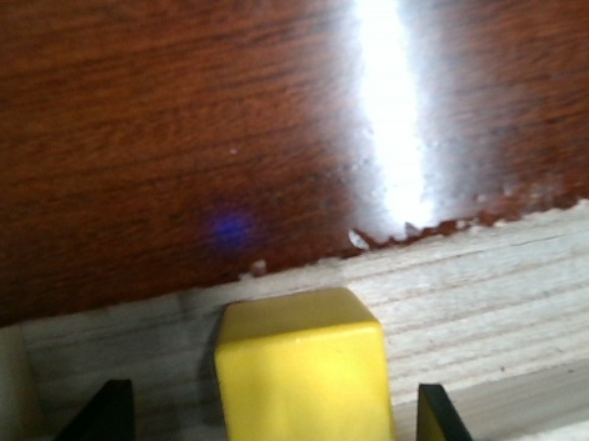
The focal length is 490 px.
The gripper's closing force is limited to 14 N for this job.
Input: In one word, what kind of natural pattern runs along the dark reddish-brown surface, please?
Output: Grain
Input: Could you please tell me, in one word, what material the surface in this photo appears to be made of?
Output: Wood
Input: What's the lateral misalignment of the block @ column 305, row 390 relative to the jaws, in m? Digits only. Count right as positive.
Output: 0.009
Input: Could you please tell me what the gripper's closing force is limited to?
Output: 14 N
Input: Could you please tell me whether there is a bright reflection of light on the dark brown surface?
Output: Yes, there is.
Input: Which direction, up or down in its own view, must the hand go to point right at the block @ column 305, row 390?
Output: up
